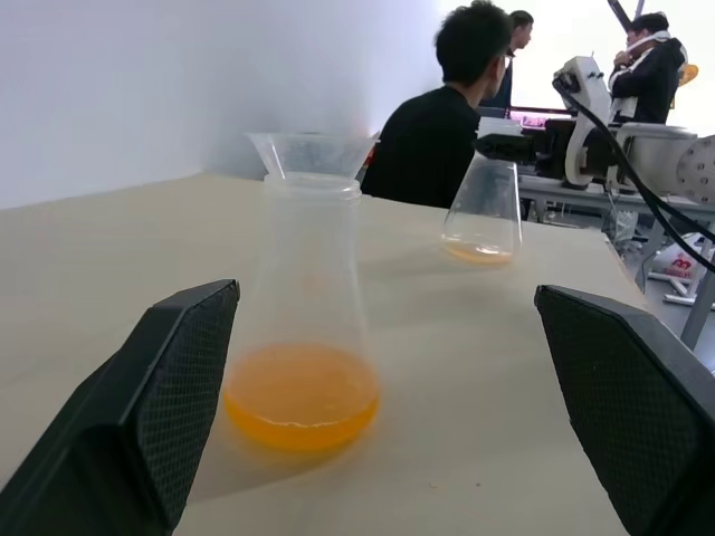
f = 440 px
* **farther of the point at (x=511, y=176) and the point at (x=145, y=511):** The point at (x=511, y=176).
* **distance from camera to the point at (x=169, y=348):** 65 mm.
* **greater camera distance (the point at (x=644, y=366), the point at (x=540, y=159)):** The point at (x=540, y=159).
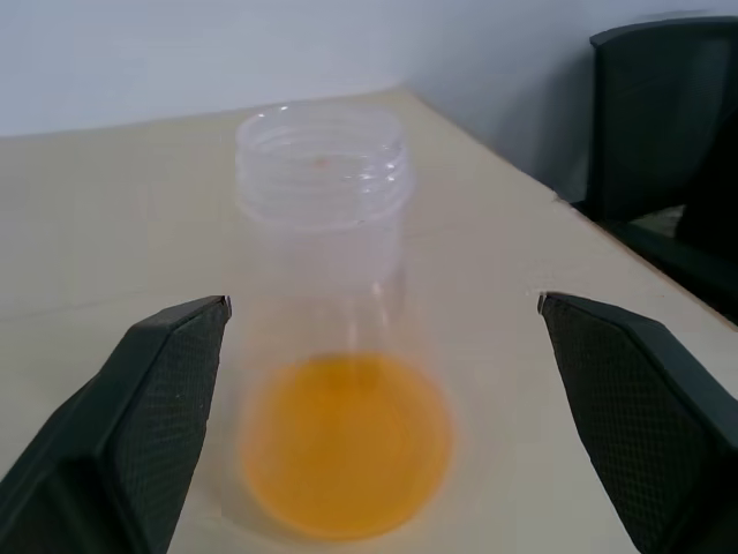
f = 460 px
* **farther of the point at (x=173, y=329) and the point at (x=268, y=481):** The point at (x=268, y=481).
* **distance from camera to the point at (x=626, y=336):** 71 mm.
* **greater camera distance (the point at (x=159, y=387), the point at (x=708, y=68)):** The point at (x=708, y=68).
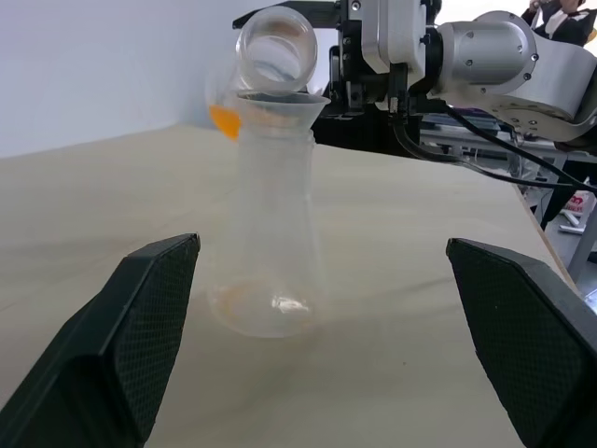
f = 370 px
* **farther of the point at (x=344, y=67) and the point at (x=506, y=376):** The point at (x=344, y=67).
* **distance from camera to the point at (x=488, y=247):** 88 mm.
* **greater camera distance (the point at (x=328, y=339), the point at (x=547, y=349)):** The point at (x=328, y=339).
